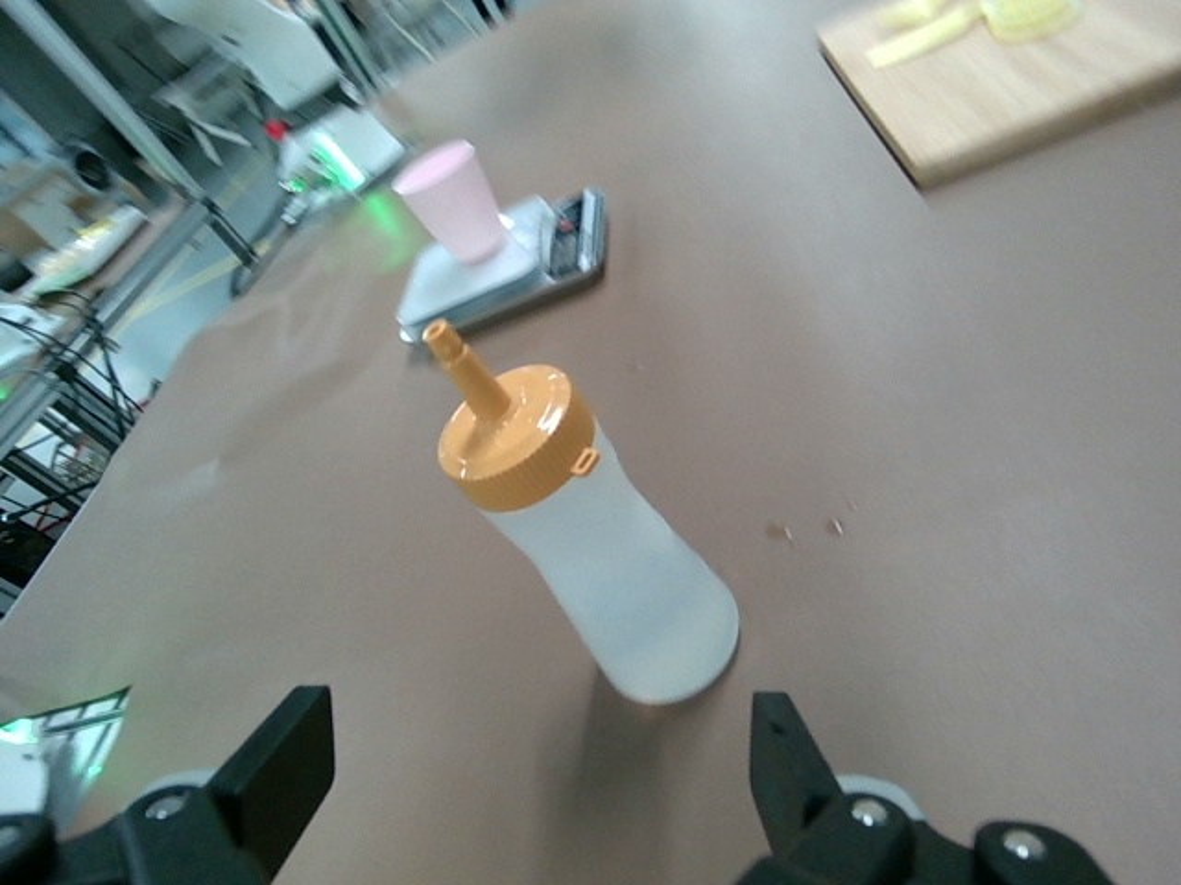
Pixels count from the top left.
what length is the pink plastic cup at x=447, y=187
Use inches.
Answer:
4.2 inches
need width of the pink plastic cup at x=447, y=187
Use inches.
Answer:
2.7 inches
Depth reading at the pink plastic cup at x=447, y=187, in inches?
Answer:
23.5 inches
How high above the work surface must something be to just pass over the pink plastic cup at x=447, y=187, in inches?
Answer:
4.8 inches
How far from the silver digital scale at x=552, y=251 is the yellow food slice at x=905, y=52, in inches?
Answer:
13.8 inches
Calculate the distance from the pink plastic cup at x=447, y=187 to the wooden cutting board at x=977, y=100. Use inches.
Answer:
16.2 inches
